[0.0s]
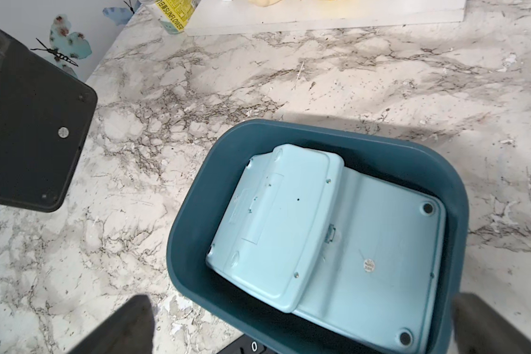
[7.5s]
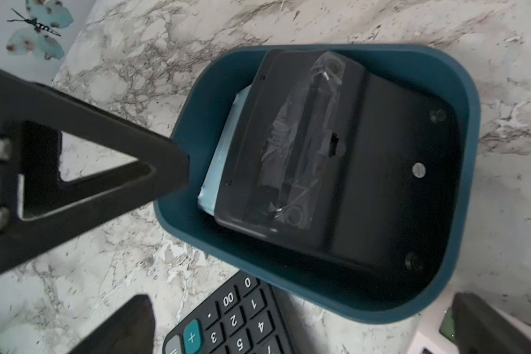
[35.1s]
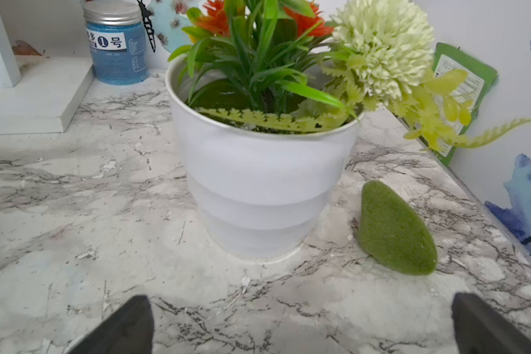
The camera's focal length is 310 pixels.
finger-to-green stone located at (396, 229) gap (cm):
16.1
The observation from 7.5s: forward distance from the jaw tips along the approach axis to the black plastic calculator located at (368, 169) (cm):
9.8
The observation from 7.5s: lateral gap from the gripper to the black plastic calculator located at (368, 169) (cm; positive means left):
-4.3
